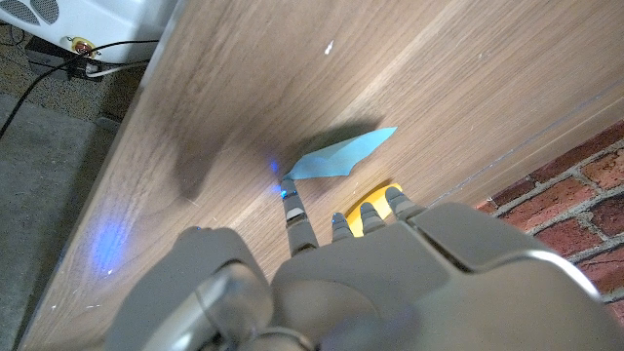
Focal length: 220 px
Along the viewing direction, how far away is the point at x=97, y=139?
0.890 metres

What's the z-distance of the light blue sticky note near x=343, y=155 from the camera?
0.202 metres

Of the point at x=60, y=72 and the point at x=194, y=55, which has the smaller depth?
the point at x=194, y=55

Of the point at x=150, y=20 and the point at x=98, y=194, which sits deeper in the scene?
the point at x=150, y=20

